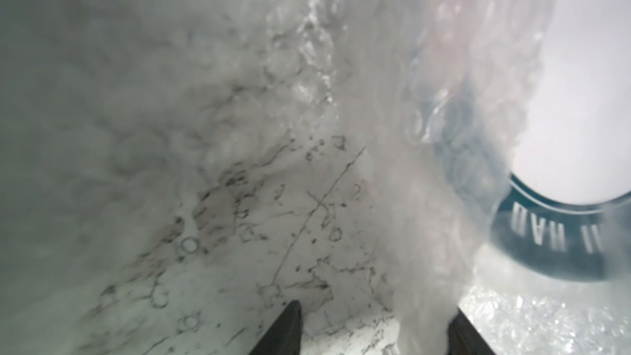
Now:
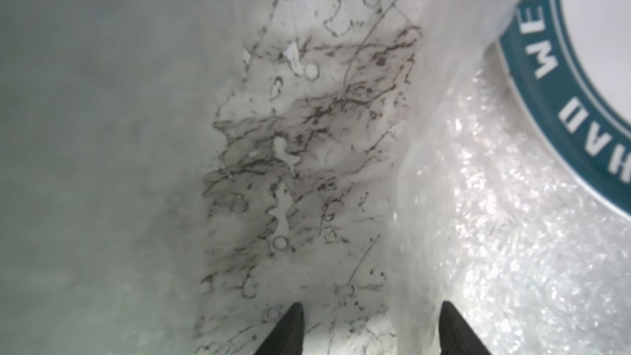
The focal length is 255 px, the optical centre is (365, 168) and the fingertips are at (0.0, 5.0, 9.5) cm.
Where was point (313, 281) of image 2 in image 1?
[232, 283]
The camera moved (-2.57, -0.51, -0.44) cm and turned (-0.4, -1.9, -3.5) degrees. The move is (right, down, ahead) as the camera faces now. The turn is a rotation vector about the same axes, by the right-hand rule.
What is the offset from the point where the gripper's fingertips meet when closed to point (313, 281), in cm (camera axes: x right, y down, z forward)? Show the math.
In image 1: (232, 283)
Lens distortion: small
Without the rotation = (232, 283) rotated by (0.4, 1.9, 3.5) degrees = (236, 271)
Parallax in x = 236 - 313 = -77 px
Pixels from centre = 236 - 365 = -129 px
Depth = (focal length * move right - pixels from centre * move ahead) / parallax = (255 * (-2.57) - (-129) * (-0.44)) / (-77) = (-655.35 - 56.76) / (-77) = -712.11 / (-77) = 9.2 cm
Right of the camera: about -1.9 cm
Down from the camera: about 3.8 cm
From the fingertips = (right, down, depth) - fingertips = (-1.9, 3.8, 9.2) - (0.0, 5.0, 9.5) = (-1.9, -1.2, -0.3) cm
Is that point where the fingertips would close? maybe
